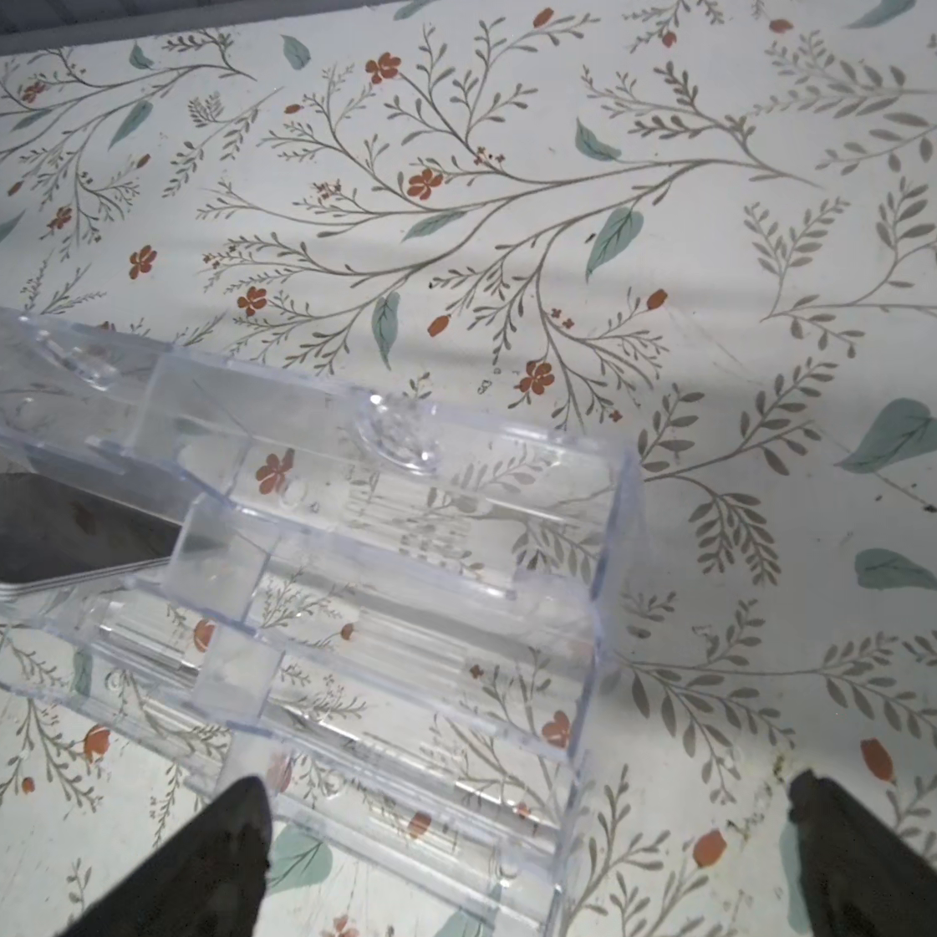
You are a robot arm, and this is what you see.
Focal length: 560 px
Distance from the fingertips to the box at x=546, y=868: 8.2 cm.
